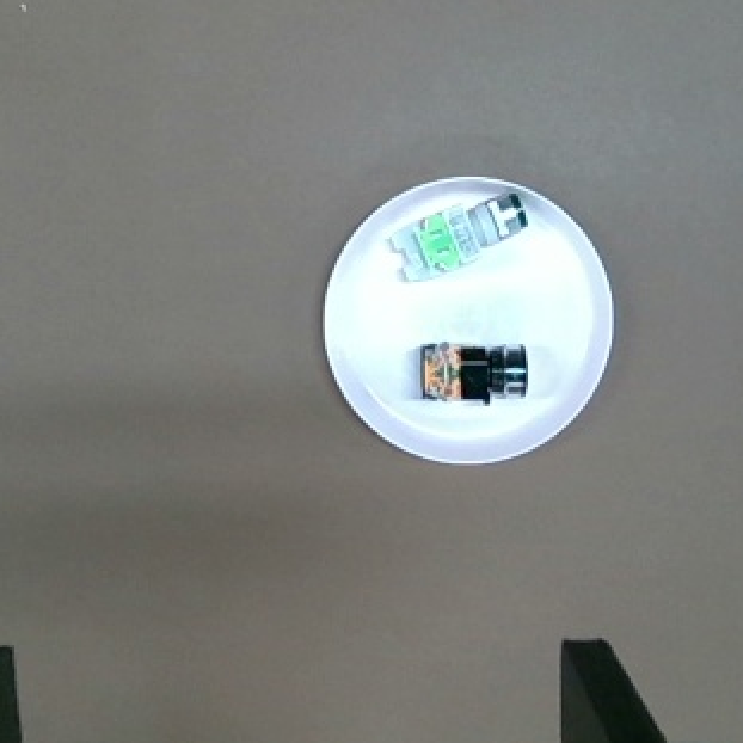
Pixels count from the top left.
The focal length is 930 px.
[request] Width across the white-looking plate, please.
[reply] roughly 183 mm
